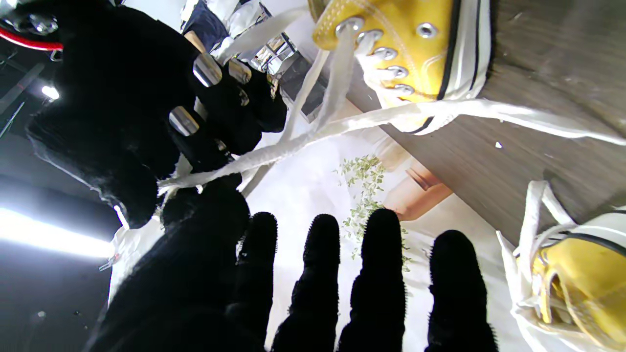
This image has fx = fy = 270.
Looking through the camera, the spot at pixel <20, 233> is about 218 cm away.
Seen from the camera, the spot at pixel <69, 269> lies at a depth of 223 cm.
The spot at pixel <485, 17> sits 12 cm from the camera.
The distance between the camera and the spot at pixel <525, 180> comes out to 21 cm.
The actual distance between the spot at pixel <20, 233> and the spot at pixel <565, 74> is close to 324 cm.
